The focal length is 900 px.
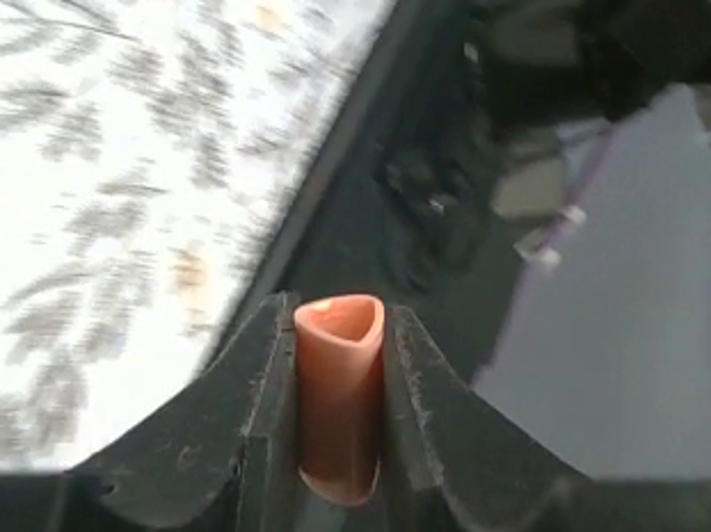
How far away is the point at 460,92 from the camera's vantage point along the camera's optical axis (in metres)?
0.400

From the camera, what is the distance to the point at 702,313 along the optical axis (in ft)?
2.175

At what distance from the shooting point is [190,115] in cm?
28.1

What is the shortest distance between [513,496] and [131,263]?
204 mm

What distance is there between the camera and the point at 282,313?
0.441ft

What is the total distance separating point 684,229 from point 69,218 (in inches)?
19.97

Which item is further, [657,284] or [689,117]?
[689,117]

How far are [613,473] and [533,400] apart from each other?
0.349 ft

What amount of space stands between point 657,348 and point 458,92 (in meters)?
0.274

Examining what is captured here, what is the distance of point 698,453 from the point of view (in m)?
0.638

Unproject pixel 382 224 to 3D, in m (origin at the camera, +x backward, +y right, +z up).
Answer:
(-0.356, 0.011, 0.017)

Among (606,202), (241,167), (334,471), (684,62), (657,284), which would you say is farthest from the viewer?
(657,284)

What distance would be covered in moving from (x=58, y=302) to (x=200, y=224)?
0.185 feet

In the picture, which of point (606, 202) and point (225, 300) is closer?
point (225, 300)

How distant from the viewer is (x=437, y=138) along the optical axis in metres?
0.384

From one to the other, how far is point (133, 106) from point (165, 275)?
5.1 centimetres

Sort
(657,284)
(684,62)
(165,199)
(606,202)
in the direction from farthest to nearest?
(657,284), (606,202), (684,62), (165,199)

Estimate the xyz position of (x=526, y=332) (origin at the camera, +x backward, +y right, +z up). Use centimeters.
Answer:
(-44.9, 8.5, -3.2)

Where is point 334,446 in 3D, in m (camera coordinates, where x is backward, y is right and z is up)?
(-0.124, -0.003, -0.025)

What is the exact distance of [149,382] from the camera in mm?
263

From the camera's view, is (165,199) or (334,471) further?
(165,199)

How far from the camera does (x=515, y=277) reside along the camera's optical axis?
1.442 feet

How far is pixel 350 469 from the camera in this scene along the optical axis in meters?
0.126
